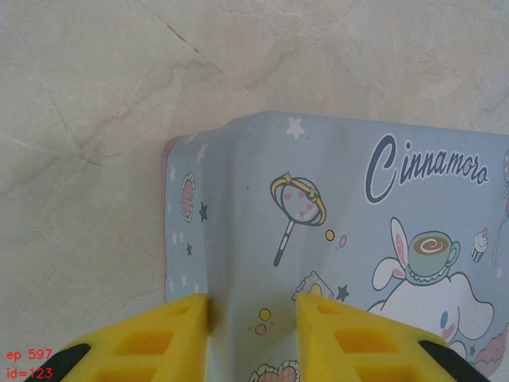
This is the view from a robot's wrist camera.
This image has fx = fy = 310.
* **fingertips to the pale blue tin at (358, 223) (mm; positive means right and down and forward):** 34, -19, 18
